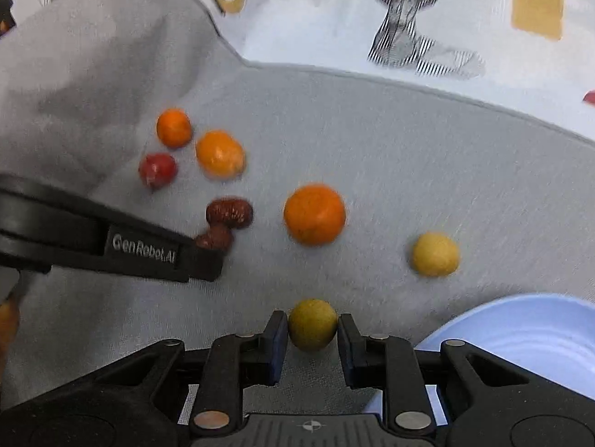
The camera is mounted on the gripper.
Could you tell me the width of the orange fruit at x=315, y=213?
About 3.7 cm
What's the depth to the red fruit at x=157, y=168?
About 25.5 cm
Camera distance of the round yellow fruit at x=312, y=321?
About 13.6 cm
